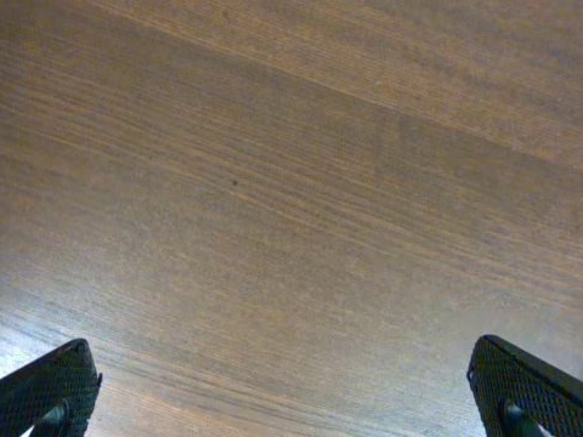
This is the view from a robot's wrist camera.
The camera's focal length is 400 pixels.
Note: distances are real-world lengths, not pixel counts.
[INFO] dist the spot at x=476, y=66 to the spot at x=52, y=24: 33.3 cm.
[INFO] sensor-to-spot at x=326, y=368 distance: 31.5 cm.
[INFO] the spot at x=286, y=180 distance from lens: 30.8 cm.
